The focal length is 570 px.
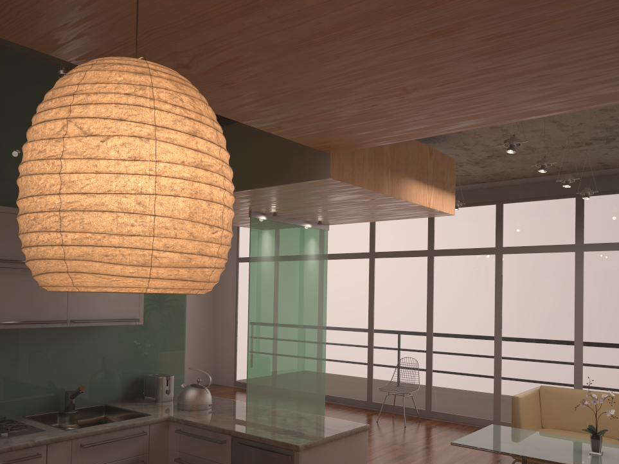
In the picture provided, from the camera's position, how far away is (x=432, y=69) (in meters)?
2.62

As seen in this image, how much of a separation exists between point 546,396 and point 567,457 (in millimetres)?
1899

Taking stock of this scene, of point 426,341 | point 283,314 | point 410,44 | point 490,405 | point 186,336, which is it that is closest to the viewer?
point 410,44

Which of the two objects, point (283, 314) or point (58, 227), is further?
point (283, 314)

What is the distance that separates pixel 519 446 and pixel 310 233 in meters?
3.16

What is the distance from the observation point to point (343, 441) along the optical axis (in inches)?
139

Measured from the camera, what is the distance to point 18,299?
11.5ft

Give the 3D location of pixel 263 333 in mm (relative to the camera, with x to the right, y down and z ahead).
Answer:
(-473, 1048, 5809)

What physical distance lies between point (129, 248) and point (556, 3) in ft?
5.87

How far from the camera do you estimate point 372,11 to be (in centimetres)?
213

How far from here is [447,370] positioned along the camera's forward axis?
804cm

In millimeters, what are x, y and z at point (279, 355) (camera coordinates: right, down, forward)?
(-317, 1316, 5982)

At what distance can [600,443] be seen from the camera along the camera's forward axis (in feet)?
14.2

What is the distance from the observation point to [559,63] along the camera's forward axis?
254 centimetres

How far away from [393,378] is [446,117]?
18.6 feet

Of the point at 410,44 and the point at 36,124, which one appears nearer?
the point at 36,124

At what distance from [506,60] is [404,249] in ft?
20.6

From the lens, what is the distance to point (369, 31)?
2.28 m

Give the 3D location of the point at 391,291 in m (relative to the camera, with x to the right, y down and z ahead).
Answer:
(1.28, 0.92, 8.75)

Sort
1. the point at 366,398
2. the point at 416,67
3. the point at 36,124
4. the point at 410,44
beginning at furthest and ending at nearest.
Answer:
1. the point at 366,398
2. the point at 416,67
3. the point at 410,44
4. the point at 36,124

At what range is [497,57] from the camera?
98.1 inches

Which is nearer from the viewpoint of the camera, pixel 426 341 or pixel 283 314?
pixel 283 314

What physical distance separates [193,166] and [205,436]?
3.07 meters
